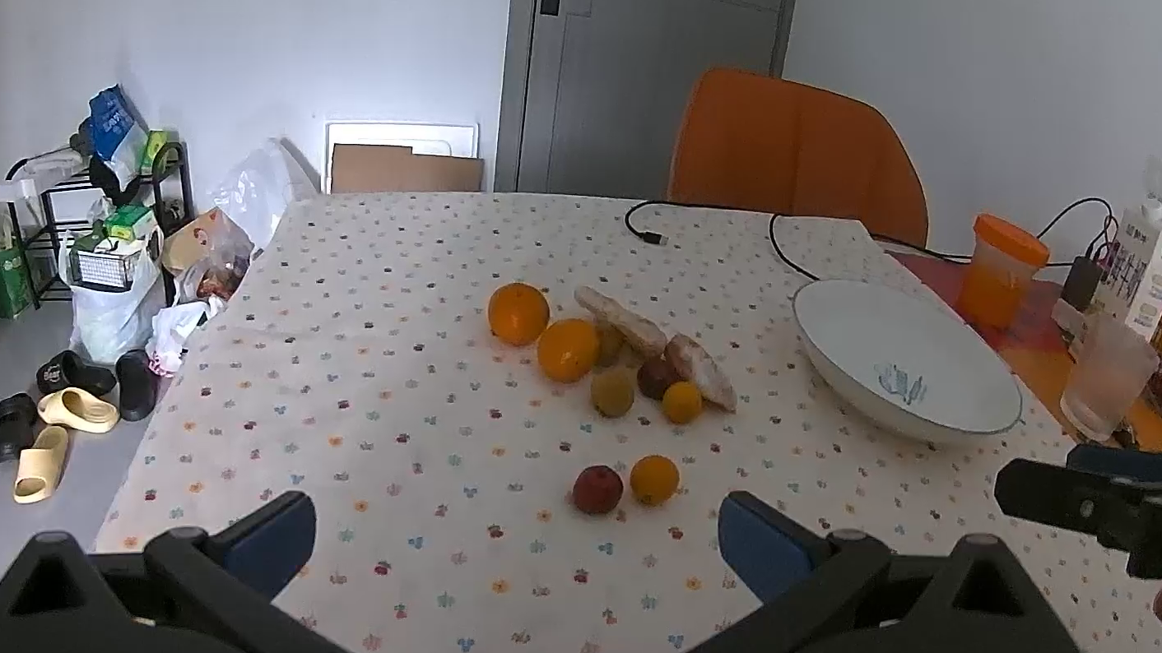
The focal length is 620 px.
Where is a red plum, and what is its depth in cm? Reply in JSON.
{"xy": [597, 488], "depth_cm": 29.6}
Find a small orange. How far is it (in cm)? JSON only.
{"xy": [655, 479], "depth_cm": 30.2}
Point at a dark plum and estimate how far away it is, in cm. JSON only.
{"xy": [657, 375], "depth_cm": 38.0}
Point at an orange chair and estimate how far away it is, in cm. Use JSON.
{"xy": [797, 164], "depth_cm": 89.6}
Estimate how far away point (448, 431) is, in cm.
34.3
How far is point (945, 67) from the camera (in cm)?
102.7
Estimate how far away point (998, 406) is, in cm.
37.0
